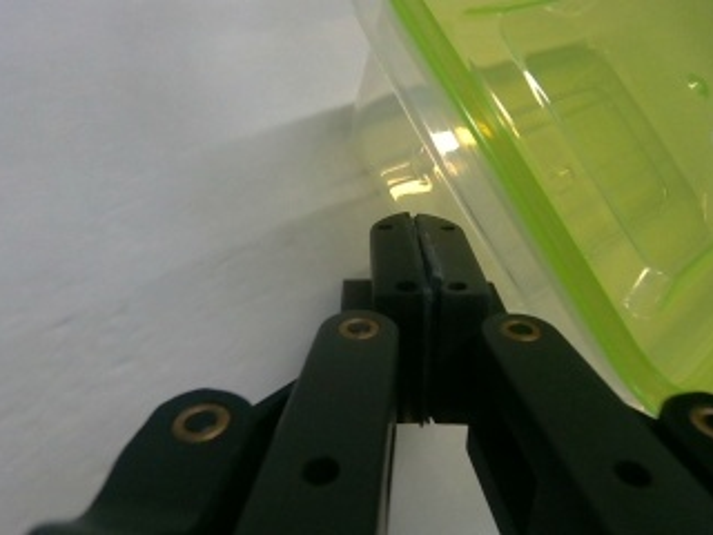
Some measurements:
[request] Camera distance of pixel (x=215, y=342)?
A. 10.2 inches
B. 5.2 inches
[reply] B. 5.2 inches
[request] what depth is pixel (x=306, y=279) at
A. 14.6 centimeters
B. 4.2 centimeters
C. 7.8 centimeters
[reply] A. 14.6 centimeters
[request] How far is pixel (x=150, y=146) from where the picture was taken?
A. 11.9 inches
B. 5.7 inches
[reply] B. 5.7 inches
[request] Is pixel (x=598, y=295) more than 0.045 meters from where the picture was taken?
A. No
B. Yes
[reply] B. Yes
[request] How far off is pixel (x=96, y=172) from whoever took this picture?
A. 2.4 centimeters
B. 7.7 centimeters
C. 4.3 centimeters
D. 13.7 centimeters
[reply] D. 13.7 centimeters
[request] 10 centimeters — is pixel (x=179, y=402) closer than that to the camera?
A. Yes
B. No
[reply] A. Yes
